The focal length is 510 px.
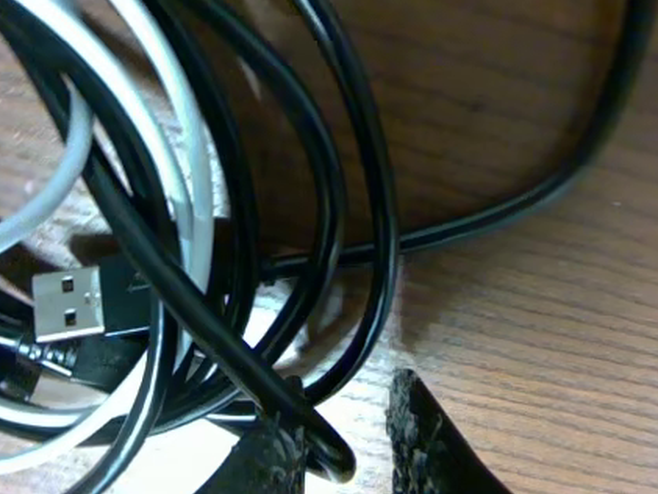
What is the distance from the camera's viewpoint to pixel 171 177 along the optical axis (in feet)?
0.285

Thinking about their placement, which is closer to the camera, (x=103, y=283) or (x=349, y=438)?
(x=103, y=283)

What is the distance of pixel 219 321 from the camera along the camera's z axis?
0.274 feet

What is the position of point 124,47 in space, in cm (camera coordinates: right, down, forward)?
(-3.5, -3.4, 8.8)

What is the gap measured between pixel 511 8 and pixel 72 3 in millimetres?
72

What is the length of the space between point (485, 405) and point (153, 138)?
88 mm

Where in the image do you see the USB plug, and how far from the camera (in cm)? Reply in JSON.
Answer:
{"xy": [77, 302], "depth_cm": 9.5}

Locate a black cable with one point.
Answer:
(202, 325)

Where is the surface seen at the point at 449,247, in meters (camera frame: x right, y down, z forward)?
(0.024, 0.000, 0.099)

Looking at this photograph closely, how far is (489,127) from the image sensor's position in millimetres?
90

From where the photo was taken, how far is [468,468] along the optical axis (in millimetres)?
62

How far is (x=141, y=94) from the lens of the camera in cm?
9.0

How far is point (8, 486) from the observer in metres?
0.125

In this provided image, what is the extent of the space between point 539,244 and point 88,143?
0.084 m

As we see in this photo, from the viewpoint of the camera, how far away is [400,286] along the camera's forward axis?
102 millimetres

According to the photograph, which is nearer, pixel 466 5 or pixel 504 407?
pixel 466 5

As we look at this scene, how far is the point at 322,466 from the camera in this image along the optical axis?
0.091 meters

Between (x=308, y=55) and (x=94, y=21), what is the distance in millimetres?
37
